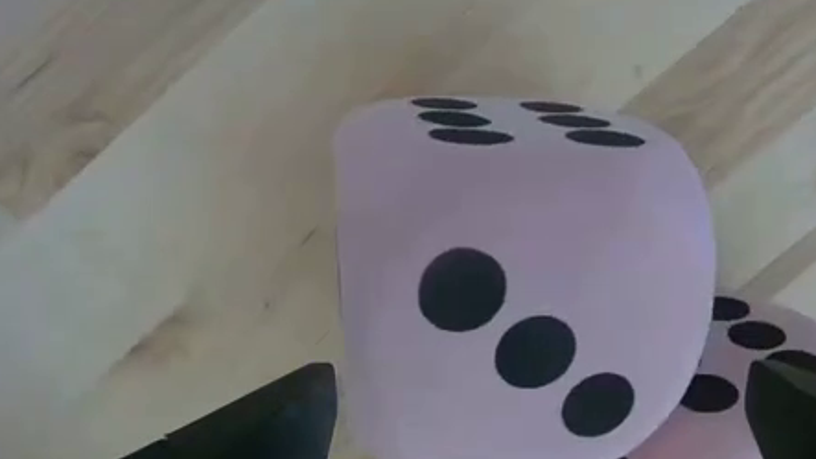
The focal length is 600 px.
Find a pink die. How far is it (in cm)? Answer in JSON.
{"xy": [525, 231], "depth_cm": 11.0}
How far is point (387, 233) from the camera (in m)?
0.107
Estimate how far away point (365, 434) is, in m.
0.124
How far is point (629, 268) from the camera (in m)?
0.118
